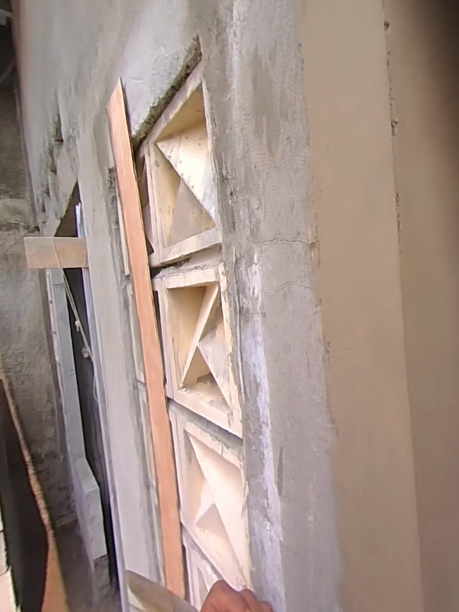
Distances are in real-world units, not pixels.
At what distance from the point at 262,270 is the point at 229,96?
6.46 inches

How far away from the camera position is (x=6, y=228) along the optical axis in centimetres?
237.5

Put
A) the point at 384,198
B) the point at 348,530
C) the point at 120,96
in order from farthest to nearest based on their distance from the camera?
the point at 120,96
the point at 348,530
the point at 384,198

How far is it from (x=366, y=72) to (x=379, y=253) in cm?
10.2

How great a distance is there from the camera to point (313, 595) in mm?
277

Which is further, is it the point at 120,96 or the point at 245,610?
the point at 120,96

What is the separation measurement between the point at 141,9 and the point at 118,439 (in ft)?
2.969

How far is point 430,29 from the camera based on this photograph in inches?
7.95

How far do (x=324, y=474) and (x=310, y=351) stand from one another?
97 millimetres

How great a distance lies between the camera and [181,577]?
1.865 ft

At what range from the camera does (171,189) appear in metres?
0.507

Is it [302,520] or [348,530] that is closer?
[348,530]

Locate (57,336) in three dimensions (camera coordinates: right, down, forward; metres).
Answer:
(-1.174, 0.209, 2.254)

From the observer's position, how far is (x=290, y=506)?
294 mm

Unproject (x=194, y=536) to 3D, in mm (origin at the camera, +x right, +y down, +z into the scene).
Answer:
(-56, 368, 522)

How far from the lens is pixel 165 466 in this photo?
0.586 metres

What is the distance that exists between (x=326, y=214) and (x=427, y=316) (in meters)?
0.091

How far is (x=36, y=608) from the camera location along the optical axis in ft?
6.214

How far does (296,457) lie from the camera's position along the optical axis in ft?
0.920

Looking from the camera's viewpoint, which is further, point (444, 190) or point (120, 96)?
point (120, 96)

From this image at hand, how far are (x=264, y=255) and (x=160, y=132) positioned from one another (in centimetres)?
30.3

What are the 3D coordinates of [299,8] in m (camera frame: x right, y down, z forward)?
(0.048, -0.204, 0.225)

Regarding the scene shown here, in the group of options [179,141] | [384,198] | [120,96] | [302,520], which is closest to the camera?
[384,198]
